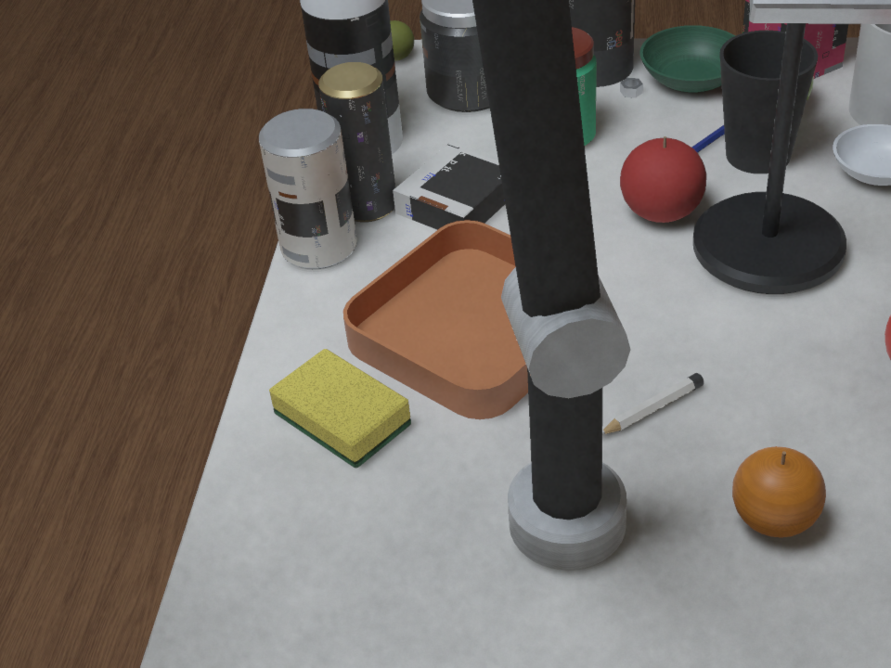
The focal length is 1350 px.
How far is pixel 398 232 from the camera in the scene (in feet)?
3.831

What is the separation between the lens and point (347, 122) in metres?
1.108

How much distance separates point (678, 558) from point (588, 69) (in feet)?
1.592

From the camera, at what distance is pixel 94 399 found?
2033mm

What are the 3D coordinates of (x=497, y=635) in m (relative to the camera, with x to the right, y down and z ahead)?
(0.033, 0.191, 0.853)

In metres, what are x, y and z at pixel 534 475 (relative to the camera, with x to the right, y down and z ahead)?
(0.057, 0.091, 0.867)

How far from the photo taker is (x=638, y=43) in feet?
4.501

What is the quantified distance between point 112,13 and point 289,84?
53.5cm

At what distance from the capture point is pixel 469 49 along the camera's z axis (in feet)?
4.091

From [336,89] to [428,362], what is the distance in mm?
240

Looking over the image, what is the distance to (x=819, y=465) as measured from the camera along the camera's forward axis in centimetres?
93.9

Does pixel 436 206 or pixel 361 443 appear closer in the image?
pixel 361 443

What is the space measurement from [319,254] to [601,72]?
36.6 centimetres

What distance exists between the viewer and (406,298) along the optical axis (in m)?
1.097

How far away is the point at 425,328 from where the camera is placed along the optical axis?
3.505 feet

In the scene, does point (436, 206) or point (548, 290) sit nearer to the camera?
point (548, 290)

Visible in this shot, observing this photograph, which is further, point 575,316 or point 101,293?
point 101,293
